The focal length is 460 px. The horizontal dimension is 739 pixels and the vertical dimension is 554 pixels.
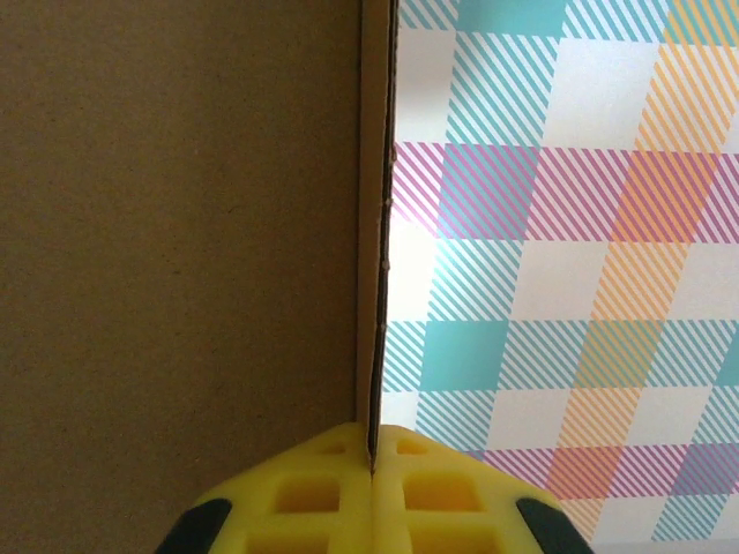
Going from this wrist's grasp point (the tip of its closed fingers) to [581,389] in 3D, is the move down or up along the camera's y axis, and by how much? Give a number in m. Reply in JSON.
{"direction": "down", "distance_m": 0.091}

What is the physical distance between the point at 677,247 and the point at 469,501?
0.492 metres

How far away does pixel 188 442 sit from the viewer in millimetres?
128

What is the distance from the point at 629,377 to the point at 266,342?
0.520 meters

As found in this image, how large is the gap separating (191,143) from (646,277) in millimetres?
486

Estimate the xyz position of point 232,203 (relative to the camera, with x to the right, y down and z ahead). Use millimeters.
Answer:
(-33, -19, 115)

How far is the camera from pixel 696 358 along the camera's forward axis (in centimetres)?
50.9

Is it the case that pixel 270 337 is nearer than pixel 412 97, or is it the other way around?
pixel 270 337

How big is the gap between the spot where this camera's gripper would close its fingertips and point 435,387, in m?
0.419

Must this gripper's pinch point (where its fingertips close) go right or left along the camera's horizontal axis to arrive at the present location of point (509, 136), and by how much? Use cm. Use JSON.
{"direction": "right", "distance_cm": 12.7}

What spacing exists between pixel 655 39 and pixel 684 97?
0.192 ft

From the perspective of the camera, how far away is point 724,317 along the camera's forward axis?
491 millimetres

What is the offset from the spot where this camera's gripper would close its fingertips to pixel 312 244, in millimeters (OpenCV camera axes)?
(-15, -44, 25)

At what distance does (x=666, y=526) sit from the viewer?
24.34 inches

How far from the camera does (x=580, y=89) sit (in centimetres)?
38.7

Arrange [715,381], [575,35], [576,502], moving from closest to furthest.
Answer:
[575,35] < [715,381] < [576,502]

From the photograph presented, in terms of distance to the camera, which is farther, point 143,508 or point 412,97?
point 412,97

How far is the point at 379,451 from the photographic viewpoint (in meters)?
0.077

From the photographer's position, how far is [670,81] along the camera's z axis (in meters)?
0.390

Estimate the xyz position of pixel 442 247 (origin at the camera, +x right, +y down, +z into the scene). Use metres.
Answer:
(0.075, -0.030, 0.433)

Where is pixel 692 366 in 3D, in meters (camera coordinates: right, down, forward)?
(0.375, 0.100, 0.513)

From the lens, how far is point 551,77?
38.2 centimetres

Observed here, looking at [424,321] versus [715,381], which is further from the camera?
[715,381]

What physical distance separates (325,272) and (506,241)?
351 millimetres

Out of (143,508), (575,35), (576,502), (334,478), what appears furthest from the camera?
(576,502)

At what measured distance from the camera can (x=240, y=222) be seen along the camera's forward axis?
0.116m

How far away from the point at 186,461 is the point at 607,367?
49.9cm
